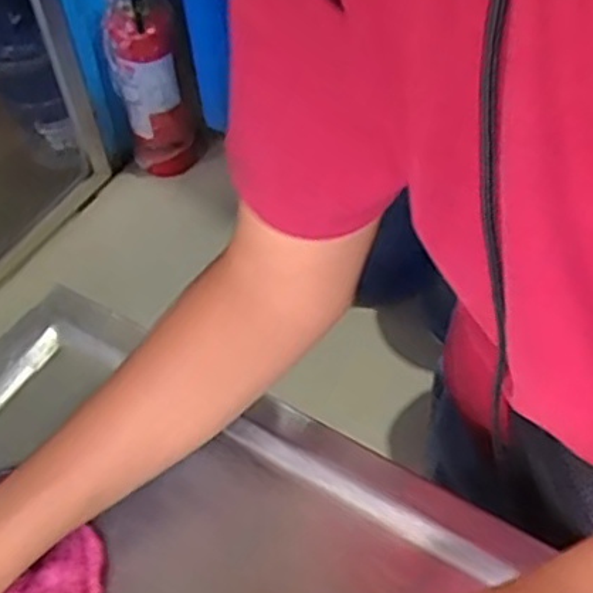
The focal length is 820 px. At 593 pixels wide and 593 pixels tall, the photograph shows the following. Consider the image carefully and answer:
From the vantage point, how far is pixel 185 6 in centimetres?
157.1

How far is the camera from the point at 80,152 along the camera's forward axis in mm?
1802

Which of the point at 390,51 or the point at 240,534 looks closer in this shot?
the point at 390,51

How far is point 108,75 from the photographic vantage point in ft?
5.70

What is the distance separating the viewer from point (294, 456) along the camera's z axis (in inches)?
19.97

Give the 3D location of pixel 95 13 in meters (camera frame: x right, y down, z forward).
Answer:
(-0.401, -0.565, 1.624)

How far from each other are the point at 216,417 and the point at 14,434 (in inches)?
6.94

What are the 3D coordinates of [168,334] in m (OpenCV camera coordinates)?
(-0.071, 0.021, 0.451)

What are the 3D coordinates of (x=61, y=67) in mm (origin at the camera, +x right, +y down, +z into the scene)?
(-473, -462, 1639)

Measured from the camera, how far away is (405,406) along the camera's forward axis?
1.49m

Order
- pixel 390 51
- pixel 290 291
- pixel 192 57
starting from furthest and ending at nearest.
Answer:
1. pixel 192 57
2. pixel 290 291
3. pixel 390 51

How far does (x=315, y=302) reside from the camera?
438 millimetres

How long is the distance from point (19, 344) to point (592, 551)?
1.309ft

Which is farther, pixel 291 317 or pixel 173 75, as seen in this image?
pixel 173 75

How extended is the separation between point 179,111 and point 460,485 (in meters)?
1.34

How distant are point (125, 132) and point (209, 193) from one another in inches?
10.07

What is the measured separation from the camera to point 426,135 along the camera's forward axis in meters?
0.32

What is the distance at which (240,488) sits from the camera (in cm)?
50.0

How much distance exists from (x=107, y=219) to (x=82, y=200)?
0.227 ft

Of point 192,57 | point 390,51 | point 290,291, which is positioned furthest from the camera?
point 192,57

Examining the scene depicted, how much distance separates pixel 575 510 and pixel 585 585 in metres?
0.21

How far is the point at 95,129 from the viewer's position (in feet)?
5.84
